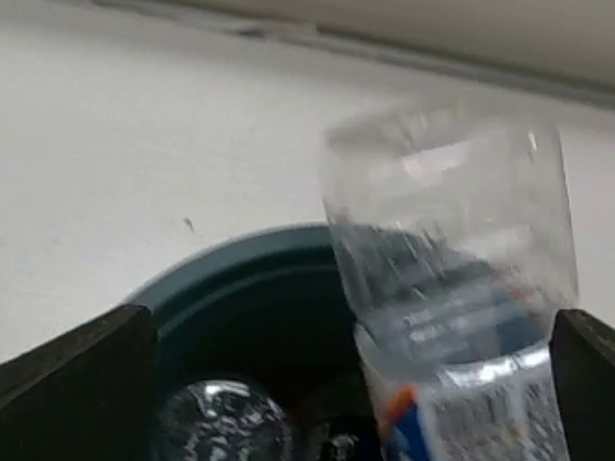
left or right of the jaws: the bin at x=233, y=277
Pretty sure it's left.

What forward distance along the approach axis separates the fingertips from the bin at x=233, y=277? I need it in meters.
Roughly 0.071 m.

